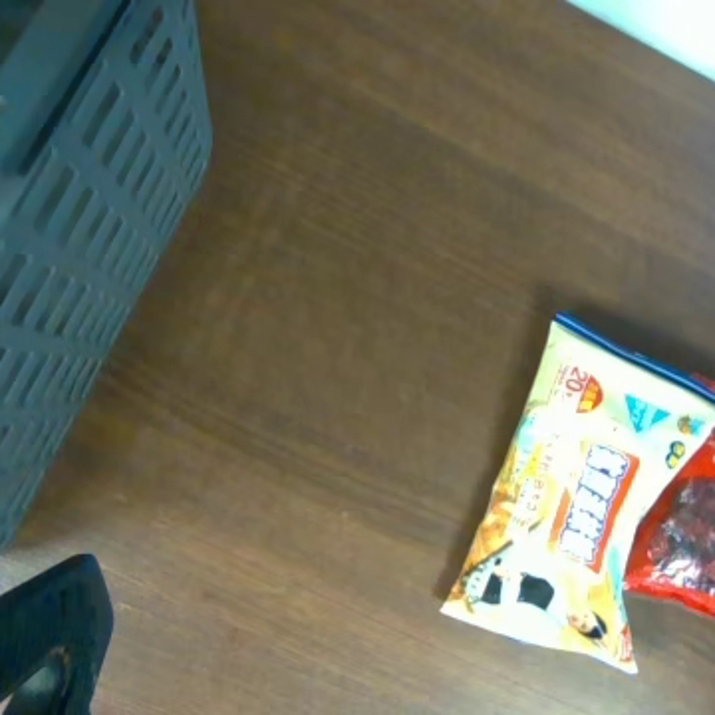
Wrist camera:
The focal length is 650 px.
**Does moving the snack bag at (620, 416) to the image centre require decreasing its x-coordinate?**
yes

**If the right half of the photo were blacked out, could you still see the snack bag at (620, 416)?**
no

